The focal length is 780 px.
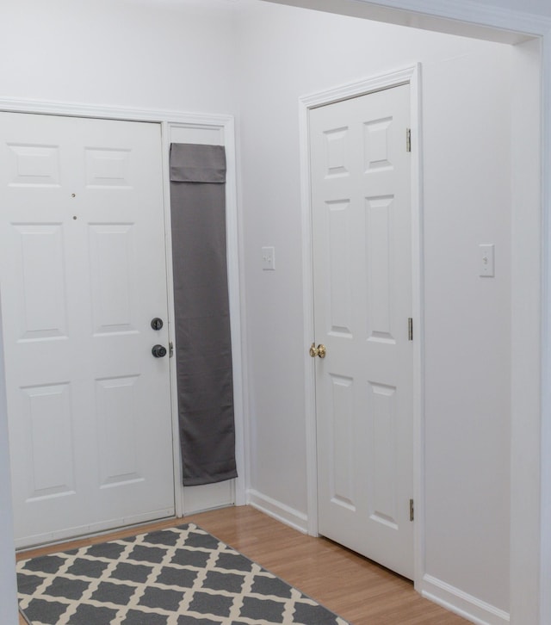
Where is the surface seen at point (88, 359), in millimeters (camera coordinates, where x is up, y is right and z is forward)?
(-228, -910, 3789)

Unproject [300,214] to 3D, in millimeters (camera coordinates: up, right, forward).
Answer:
(459, 119, 3664)

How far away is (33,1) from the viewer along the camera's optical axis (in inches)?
139

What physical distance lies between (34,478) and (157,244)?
1.27m

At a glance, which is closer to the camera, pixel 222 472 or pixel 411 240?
pixel 411 240

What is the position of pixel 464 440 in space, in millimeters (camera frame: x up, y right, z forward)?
(-469, 694, 2863)

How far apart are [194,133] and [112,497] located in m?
1.88

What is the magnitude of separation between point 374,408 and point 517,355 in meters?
0.94

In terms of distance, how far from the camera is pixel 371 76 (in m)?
3.16

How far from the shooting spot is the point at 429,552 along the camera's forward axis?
307 cm

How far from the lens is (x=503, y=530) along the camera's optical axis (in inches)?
108

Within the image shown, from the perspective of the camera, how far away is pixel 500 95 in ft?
8.59

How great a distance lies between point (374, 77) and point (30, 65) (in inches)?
62.0

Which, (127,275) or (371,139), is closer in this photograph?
(371,139)

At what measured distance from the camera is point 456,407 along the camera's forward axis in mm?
2889

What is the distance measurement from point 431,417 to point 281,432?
1148 mm

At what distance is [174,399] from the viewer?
4020 mm

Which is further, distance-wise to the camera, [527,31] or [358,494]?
[358,494]

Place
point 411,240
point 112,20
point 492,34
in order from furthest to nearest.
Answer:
point 112,20
point 411,240
point 492,34

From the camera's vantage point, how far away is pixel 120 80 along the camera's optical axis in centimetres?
378

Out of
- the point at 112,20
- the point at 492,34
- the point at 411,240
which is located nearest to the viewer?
the point at 492,34

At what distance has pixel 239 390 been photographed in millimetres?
4191

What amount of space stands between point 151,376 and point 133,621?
1333 millimetres
